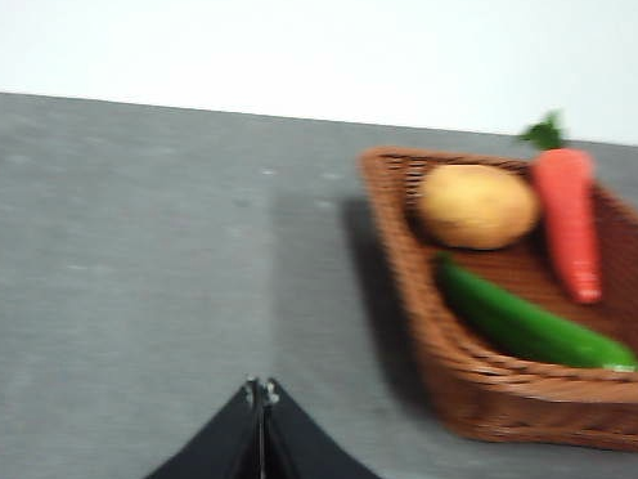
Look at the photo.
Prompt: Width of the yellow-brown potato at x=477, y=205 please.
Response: Width-wise, the yellow-brown potato at x=477, y=205 comes in at 6.1 cm.

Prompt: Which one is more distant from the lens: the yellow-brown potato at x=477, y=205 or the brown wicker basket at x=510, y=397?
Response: Between the yellow-brown potato at x=477, y=205 and the brown wicker basket at x=510, y=397, the more distant from the lens is the yellow-brown potato.

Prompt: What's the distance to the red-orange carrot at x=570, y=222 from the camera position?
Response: The photo places the red-orange carrot at x=570, y=222 at a depth of 41.5 cm.

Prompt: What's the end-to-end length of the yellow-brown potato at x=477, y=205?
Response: Judging from the image, the yellow-brown potato at x=477, y=205 is about 8.9 cm long.

